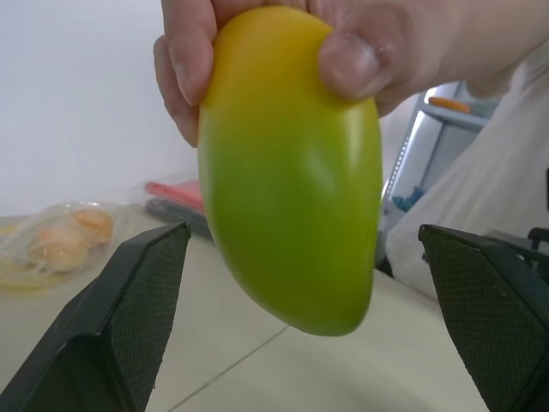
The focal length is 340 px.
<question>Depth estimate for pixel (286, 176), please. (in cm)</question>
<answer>7.7 centimeters</answer>
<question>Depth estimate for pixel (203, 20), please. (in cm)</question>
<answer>10.5 centimeters</answer>
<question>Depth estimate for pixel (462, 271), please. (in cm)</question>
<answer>8.1 centimeters</answer>
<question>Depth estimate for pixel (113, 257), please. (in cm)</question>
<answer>7.3 centimeters</answer>
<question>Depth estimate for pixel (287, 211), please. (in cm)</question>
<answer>7.8 centimeters</answer>
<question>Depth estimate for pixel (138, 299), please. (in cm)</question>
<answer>6.7 centimeters</answer>
